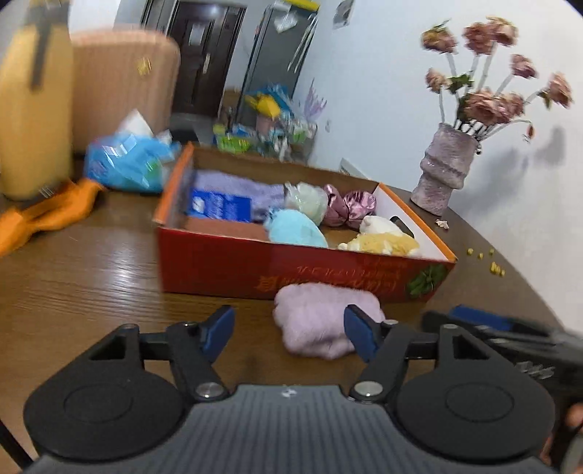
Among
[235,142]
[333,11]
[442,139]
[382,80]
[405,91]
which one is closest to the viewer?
[442,139]

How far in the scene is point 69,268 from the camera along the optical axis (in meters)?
0.203

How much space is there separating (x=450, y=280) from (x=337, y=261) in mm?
279

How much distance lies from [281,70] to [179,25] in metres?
2.419

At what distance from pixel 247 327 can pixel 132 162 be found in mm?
280

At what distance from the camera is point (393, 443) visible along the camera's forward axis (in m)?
0.040

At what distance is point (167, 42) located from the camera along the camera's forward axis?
0.334 meters

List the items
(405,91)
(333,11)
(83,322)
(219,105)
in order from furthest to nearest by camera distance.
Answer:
(219,105) > (333,11) > (405,91) > (83,322)

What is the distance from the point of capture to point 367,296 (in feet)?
0.812

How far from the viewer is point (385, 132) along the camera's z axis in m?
1.229

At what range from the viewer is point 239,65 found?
3.765 metres

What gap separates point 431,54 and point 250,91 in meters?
2.225

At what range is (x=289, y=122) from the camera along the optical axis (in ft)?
6.589

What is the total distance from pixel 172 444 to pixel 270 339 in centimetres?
18.7

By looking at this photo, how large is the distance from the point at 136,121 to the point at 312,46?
277.4cm

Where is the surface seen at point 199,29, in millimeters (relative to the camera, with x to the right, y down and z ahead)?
(-1483, -3466, 3217)

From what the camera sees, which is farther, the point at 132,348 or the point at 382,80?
the point at 382,80

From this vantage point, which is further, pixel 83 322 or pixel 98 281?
pixel 98 281

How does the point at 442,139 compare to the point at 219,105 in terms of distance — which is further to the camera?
the point at 219,105

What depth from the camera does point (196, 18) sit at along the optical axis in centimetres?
308.1

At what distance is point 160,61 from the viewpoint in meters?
0.341

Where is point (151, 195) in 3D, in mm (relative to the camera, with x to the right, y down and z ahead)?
(-199, -69, 352)

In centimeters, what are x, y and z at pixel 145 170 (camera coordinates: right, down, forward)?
(-20.2, -10.2, 33.1)
